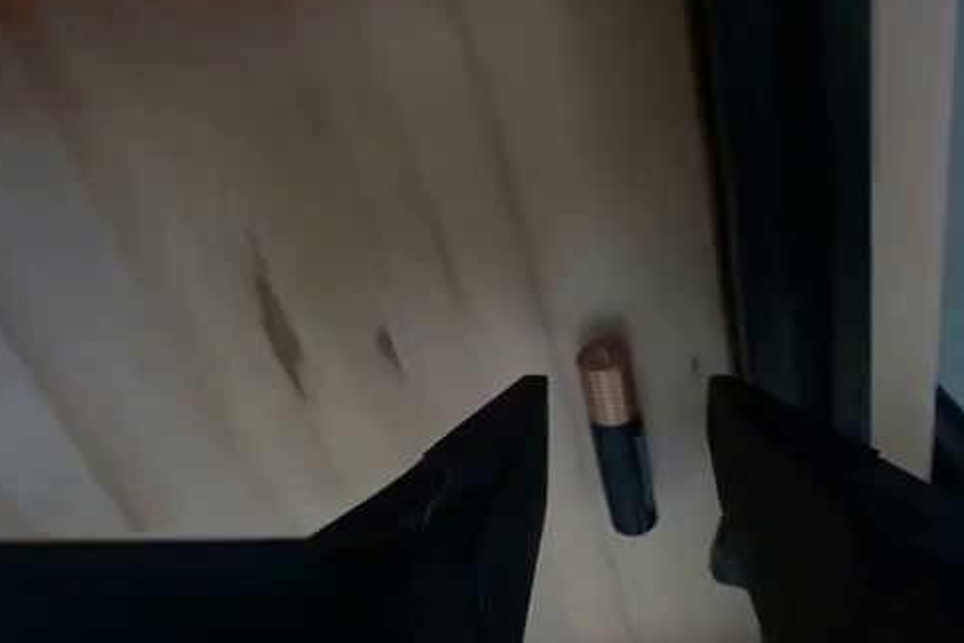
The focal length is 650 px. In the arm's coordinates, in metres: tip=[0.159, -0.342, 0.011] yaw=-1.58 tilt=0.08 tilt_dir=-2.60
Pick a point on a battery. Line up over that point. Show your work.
Battery: pixel (615, 437)
Spot straight below the gripper: (613, 352)
Offset right in the picture ≈ 0.000 m
Offset up in the picture ≈ -0.017 m
Picture right, in the arm's axes = (cos(yaw), sin(yaw)) = (cos(-1.58), sin(-1.58)) = (-0.009, -1.000)
Picture up, in the arm's axes = (-sin(yaw), cos(yaw)) = (1.000, -0.009)
Move = offset right × picture right + offset up × picture up = 0.000 × (-0.009, -1.000) + (-0.017) × (1.000, -0.009) = (-0.017, 0.000) m
Target = tip + move = (0.159, -0.342) + (-0.017, 0.000) = (0.142, -0.342) m
Length of the move = √((-0.017)² + 0.000²) = 0.017 m
Lined up already (within 0.02 m)? 0.017 < 0.02, so yes
